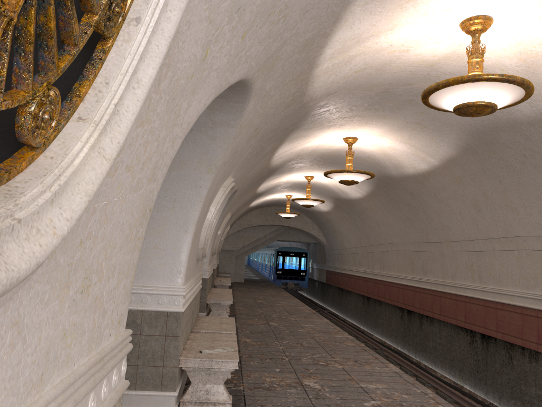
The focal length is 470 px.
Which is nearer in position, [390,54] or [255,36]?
[255,36]

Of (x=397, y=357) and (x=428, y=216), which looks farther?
(x=397, y=357)

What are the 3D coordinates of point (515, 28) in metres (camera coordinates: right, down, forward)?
(2.45, -1.75, 4.70)

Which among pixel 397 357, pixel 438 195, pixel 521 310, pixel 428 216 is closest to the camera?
pixel 521 310

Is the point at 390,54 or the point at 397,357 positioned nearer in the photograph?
the point at 390,54

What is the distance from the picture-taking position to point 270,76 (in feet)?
12.4

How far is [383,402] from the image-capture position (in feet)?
17.7

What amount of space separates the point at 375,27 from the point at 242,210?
47.1 feet

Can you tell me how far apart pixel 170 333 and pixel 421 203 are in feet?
26.3

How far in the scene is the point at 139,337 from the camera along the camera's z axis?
4.69 metres

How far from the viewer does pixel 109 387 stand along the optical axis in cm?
182

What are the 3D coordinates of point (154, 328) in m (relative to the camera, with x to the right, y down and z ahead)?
(-1.17, 1.26, 4.71)

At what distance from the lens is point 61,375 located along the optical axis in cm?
128

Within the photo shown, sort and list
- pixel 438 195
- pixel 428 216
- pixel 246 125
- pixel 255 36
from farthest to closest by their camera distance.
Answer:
pixel 428 216, pixel 438 195, pixel 246 125, pixel 255 36

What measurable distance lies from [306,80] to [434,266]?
816cm

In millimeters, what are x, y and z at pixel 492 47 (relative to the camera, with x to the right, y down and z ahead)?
(2421, -1698, 5131)

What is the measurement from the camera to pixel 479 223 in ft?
30.2

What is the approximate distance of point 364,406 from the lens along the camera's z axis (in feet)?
17.0

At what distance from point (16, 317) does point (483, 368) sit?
1022cm

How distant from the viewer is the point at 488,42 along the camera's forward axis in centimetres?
502

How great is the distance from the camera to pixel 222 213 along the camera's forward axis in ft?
34.4

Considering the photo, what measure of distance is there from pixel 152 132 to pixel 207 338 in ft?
15.4

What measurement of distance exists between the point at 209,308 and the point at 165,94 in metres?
11.8
